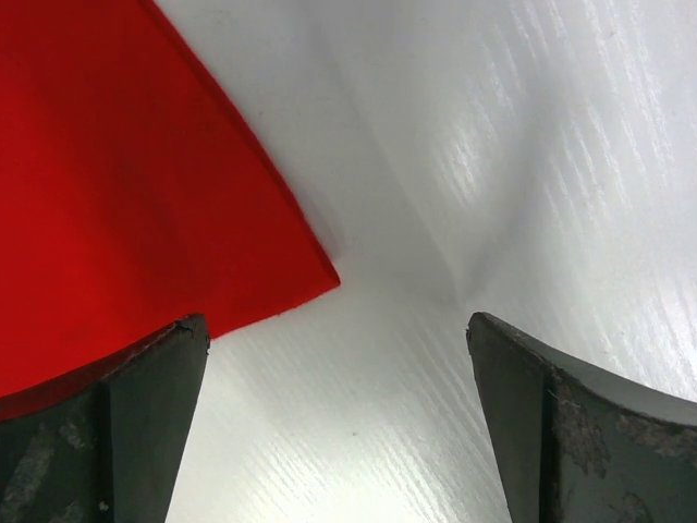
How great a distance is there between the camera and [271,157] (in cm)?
14.1

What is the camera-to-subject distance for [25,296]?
0.539 ft

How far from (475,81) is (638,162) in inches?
2.13

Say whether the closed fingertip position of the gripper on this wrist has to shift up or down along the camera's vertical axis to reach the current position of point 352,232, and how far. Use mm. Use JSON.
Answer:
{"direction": "up", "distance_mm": 29}

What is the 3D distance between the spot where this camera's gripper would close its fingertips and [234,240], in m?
0.043

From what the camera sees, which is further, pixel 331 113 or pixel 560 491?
pixel 331 113

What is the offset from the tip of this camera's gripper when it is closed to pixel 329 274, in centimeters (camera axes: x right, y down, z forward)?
(-0.3, -1.6, 0.6)

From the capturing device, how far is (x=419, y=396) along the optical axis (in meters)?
0.176

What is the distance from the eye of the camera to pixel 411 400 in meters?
0.177

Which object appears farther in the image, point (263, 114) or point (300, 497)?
point (300, 497)

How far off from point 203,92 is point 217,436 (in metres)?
0.132

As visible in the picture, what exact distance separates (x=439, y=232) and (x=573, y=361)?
59 mm

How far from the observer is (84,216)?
0.495ft

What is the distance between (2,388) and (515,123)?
21.1 cm

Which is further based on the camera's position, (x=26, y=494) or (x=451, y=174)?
(x=451, y=174)

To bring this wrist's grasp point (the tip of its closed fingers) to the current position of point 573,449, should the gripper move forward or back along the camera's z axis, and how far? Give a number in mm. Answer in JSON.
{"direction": "back", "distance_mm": 65}

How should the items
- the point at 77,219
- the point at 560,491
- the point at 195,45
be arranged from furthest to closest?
the point at 77,219 > the point at 195,45 > the point at 560,491

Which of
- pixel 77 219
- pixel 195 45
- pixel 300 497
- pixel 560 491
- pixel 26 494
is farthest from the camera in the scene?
pixel 300 497

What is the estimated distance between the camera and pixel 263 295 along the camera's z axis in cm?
16.0

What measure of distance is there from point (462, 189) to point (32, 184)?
13.5 centimetres

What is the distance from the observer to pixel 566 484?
0.086 m

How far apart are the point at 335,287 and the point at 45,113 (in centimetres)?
10.3

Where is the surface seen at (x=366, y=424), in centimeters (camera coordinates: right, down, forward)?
(0.7, 6.3, 18.3)

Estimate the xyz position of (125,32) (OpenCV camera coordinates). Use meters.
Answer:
(-0.061, -0.063, 0.128)

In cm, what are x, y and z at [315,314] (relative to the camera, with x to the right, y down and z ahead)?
(-1.2, 1.8, 16.3)

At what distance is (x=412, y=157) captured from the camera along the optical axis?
139mm

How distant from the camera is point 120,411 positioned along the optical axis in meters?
0.091
